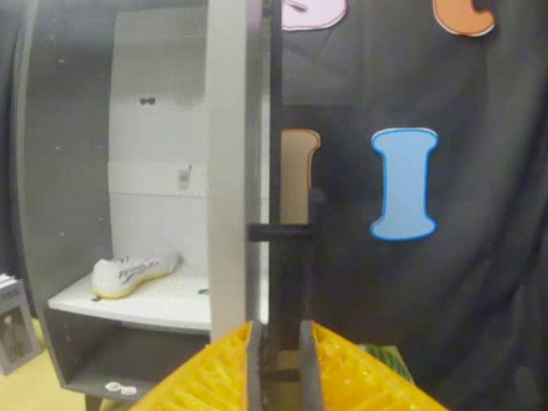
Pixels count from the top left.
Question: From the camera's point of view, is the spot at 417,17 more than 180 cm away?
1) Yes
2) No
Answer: 2

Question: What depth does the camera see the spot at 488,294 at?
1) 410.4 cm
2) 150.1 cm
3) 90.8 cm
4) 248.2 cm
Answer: 3

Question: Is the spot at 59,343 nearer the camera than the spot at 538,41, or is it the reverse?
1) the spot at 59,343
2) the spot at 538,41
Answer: 1

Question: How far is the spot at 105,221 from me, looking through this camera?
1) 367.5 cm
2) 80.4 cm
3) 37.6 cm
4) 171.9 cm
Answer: 2

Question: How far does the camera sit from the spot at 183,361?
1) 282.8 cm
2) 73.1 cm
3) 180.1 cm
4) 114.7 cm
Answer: 2

